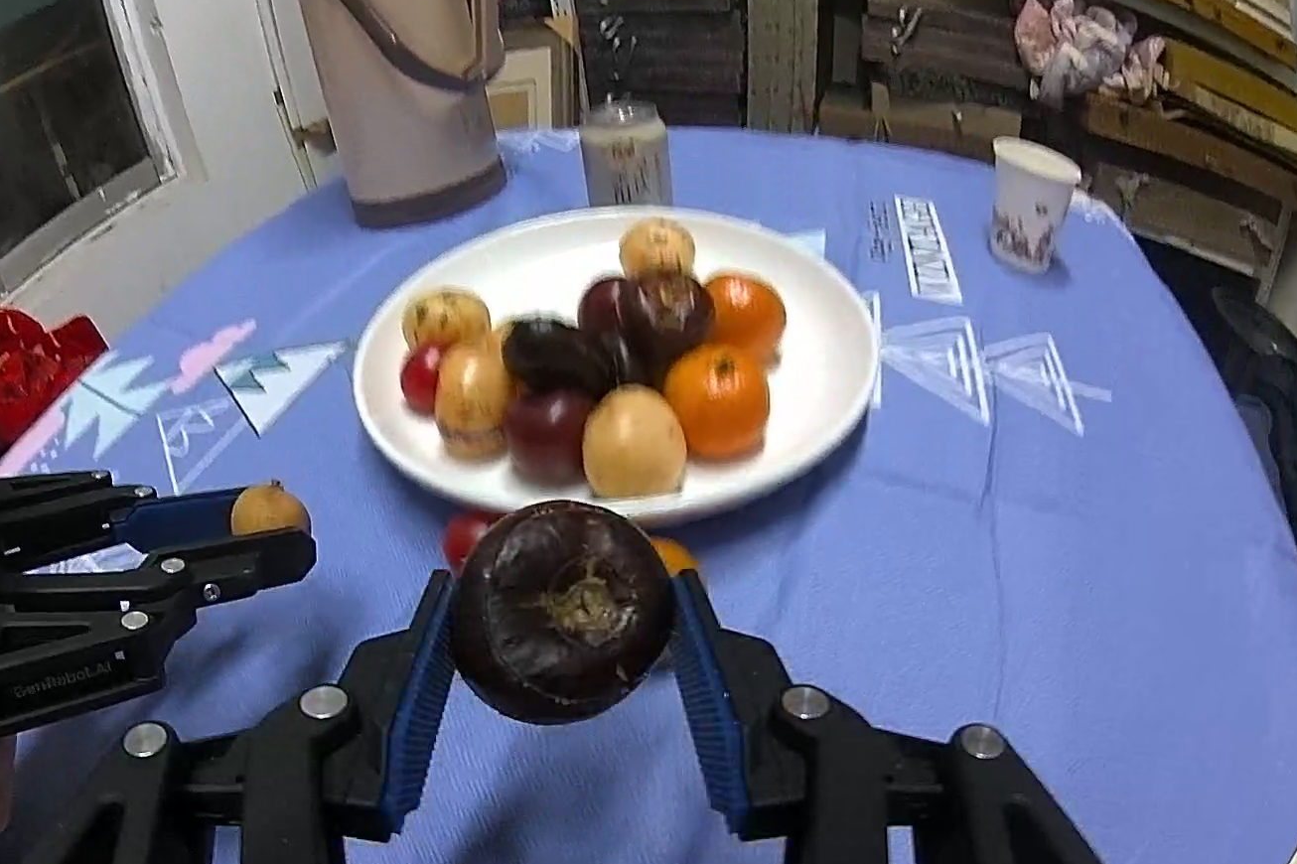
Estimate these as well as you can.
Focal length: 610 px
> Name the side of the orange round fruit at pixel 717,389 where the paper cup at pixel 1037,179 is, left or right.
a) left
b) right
b
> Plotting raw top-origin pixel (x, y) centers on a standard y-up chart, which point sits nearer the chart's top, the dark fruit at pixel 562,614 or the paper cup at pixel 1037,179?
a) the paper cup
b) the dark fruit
b
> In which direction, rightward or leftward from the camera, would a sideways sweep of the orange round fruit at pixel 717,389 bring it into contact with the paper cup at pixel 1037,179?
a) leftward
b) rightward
b
